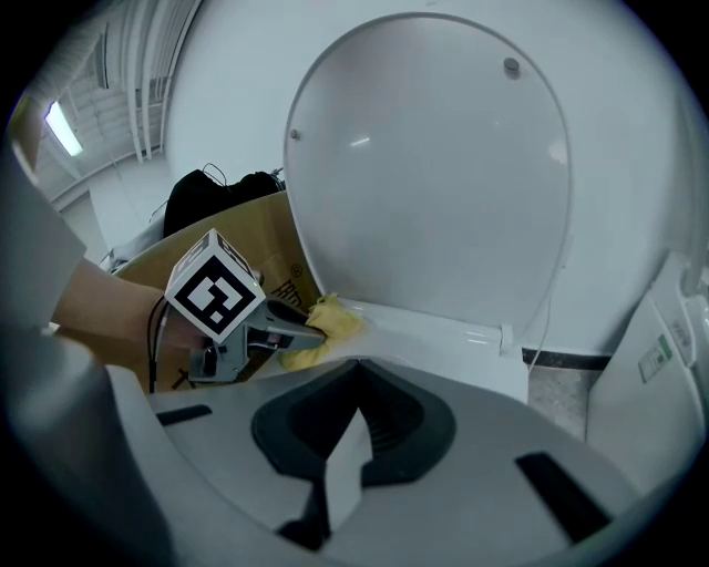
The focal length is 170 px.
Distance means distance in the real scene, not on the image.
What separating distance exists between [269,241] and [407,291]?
0.953 feet

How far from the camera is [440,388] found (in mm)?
66

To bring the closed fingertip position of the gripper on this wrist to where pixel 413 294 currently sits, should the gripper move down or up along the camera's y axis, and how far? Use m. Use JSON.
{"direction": "up", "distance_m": 0.034}

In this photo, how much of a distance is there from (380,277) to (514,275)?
6.58 inches

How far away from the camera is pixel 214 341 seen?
12.0 cm

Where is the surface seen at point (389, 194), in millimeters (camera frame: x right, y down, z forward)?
(35, -97, 175)

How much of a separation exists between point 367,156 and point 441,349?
249mm

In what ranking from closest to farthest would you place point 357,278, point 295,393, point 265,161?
1. point 295,393
2. point 357,278
3. point 265,161

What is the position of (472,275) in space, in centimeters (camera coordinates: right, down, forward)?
(12.7, -0.6, 16.6)

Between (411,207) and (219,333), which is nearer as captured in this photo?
(219,333)

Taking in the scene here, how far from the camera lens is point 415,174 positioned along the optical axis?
0.491ft

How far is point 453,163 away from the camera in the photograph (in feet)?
0.413

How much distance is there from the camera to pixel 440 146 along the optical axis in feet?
0.407

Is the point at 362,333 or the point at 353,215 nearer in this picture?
the point at 353,215

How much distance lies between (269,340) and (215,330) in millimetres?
63

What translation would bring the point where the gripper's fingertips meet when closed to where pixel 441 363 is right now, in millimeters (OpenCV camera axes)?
(107, 48, 72)

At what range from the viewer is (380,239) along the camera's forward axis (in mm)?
210

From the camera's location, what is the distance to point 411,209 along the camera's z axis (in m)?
0.171

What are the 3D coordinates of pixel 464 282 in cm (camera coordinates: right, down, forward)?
(12.3, 0.3, 17.6)

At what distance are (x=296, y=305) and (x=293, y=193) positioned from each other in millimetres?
262

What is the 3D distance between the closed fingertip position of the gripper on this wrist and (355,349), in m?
0.138

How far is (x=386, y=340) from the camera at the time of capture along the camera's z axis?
22.7cm

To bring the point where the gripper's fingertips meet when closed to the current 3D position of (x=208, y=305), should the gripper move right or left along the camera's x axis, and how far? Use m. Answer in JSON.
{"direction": "left", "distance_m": 0.114}

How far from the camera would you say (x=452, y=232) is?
0.518ft

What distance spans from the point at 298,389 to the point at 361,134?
235 millimetres

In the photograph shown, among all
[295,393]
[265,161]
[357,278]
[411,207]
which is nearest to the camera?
[295,393]

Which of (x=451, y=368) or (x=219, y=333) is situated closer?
(x=219, y=333)
